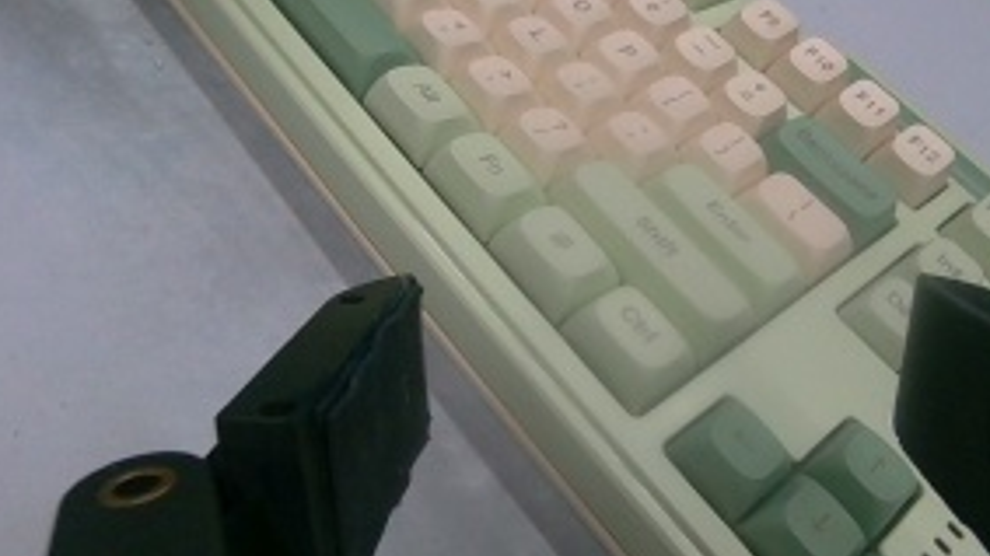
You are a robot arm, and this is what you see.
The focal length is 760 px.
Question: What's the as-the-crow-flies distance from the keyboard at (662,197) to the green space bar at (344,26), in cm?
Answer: 8.2

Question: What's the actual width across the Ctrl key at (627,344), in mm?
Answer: 22

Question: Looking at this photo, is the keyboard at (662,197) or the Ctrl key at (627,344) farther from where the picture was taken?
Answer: keyboard

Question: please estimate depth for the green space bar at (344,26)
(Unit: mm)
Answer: 172

